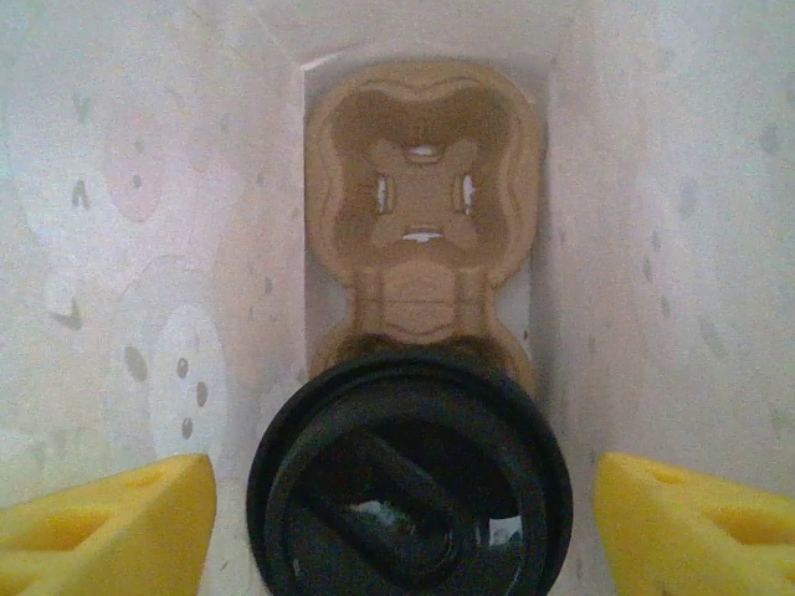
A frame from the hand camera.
Q: If the coffee located at (410, 491) were perfectly sharp in this shot, would any blur on the carrier located at (422, 186) come from it being behind the focus or in front of the focus?
A: Behind the focus
Q: If a flash went off at the camera, which object would its light reach last, the coffee located at (410, 491) or the carrier located at (422, 186)?
A: The carrier
